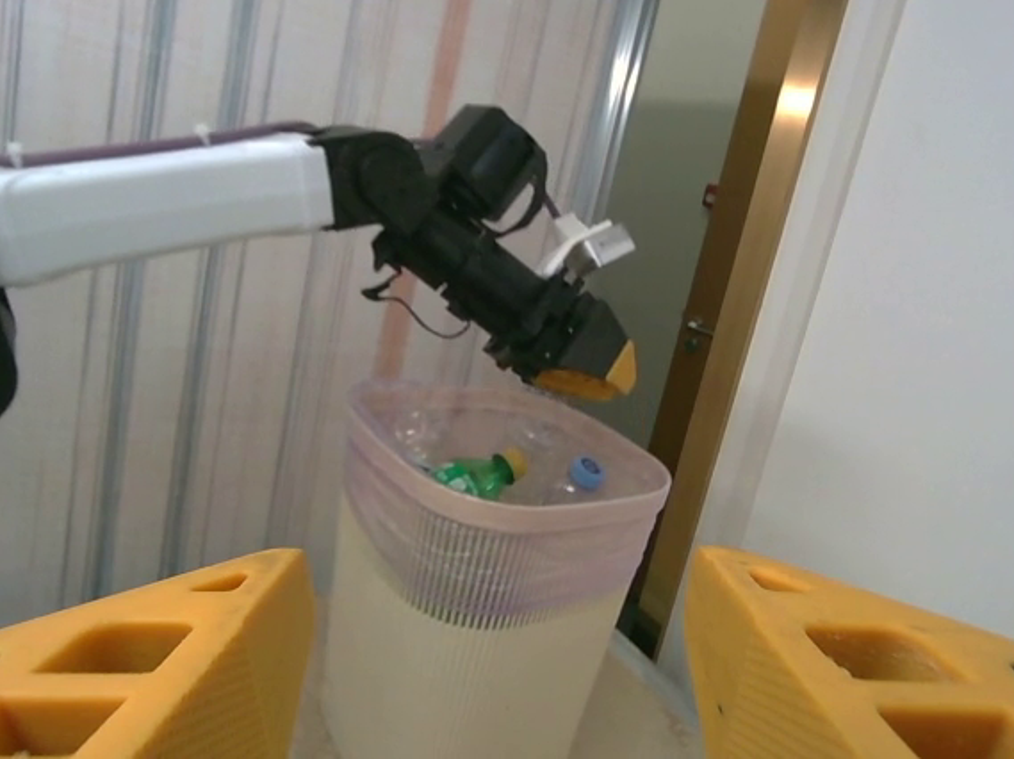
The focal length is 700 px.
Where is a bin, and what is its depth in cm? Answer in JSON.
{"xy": [444, 619], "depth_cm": 51.8}
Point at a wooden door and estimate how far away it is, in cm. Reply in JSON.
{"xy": [767, 262], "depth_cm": 82.3}
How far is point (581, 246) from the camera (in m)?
0.504
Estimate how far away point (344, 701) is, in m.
0.612
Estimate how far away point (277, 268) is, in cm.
77.1
